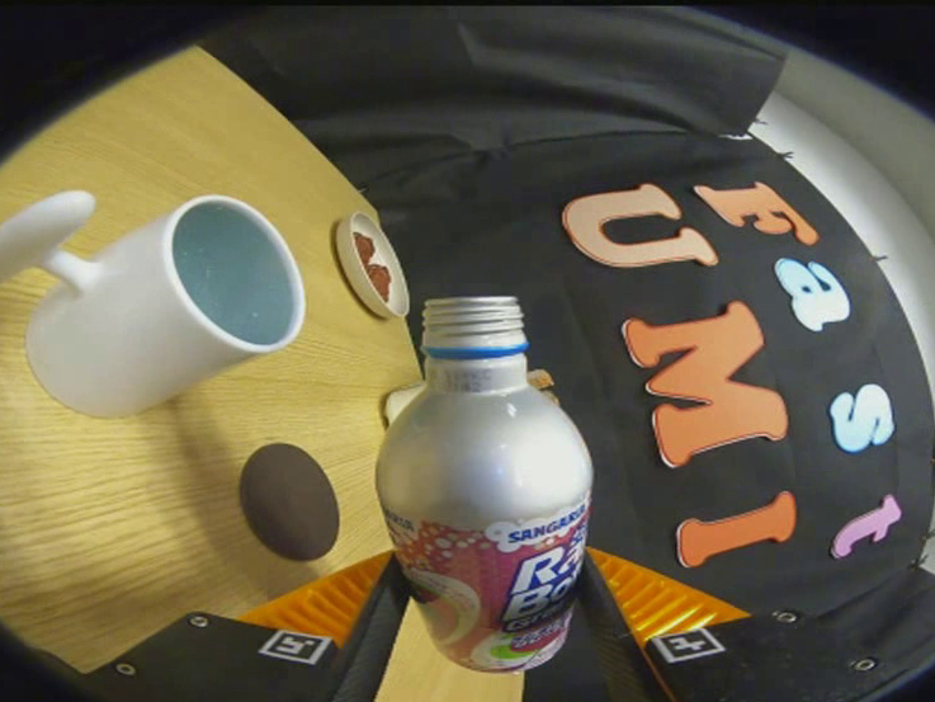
width across the bottle: 5.9 cm
estimated depth of the bottle: 9.8 cm
